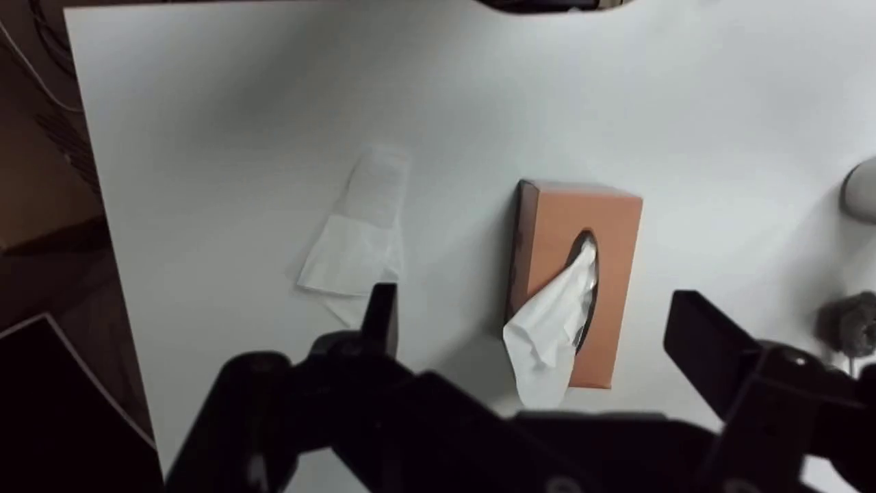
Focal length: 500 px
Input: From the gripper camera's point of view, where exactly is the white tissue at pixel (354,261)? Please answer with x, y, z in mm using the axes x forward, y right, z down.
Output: [675, -116, 16]
